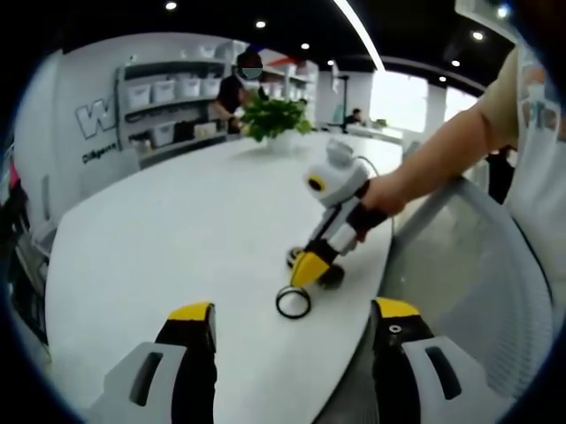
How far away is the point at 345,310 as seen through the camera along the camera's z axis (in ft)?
0.74

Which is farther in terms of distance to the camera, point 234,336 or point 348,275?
point 348,275

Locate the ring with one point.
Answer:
(292, 303)

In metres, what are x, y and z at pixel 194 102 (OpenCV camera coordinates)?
(-1.266, -1.535, 1.915)

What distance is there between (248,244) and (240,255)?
3.2 cm

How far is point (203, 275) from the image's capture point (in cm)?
26.9

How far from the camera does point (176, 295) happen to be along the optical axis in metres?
0.23

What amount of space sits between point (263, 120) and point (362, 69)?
5064 millimetres

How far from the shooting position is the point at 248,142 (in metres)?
1.26

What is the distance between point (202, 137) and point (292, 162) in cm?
188.2

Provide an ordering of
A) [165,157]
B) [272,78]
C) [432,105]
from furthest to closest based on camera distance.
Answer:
[432,105], [272,78], [165,157]

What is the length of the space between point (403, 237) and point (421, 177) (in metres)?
0.16

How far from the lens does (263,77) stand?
2.61 meters

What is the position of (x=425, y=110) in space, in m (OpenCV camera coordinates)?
(3.547, -2.796, 3.362)

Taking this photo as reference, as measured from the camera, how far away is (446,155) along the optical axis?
0.20m

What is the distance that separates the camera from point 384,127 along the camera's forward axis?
11.975 ft

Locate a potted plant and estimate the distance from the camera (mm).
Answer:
(275,116), 776 mm

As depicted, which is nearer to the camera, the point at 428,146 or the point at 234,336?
the point at 234,336

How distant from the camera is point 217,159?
86.4 cm
